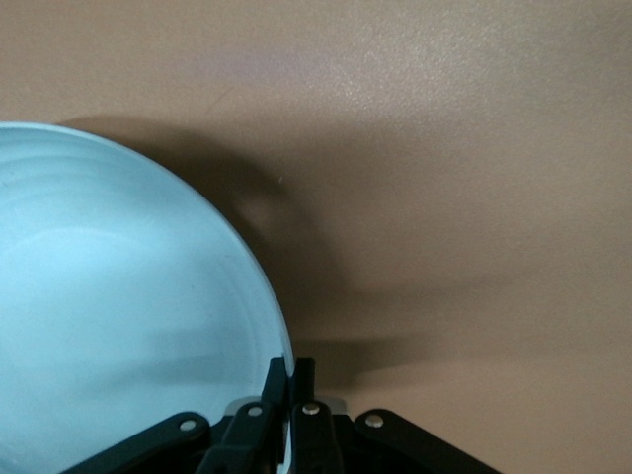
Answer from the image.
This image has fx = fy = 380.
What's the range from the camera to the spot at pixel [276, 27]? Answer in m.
0.14
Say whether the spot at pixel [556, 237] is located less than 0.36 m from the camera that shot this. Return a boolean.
True
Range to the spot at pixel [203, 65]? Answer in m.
0.14
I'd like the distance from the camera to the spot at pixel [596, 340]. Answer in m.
0.16
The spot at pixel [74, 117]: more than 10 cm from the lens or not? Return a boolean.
True
